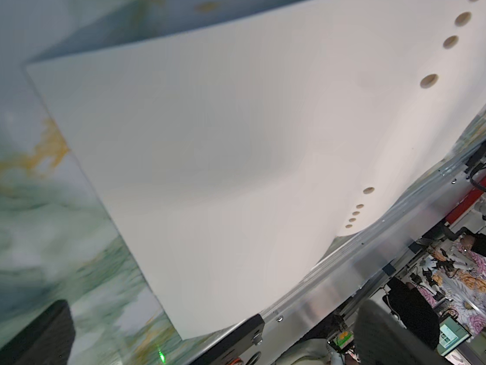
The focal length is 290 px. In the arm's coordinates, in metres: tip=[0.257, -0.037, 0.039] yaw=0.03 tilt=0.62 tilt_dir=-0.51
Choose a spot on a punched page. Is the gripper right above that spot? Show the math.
Punched page: pixel (250, 129)
Spot straight below the gripper: (167, 242)
Offset right in the image ≈ 0.032 m
Offset up in the image ≈ 0.041 m
Image right, in the arm's axes = (cos(yaw), sin(yaw)) = (cos(0.03), sin(0.03)) = (1.000, 0.030)
Image up, in the arm's axes = (-sin(yaw), cos(yaw)) = (-0.030, 1.000)
Move = offset right × image right + offset up × image up = 0.032 × (1.000, 0.030) + 0.041 × (-0.030, 1.000) = (0.031, 0.042) m
New position = tip + move = (0.257, -0.037) + (0.031, 0.042) = (0.288, 0.005) m
Distance to move = √(0.031² + 0.042²) = 0.052 m
Lined up (within 0.02 m)? 0.052 ≥ 0.02, so no
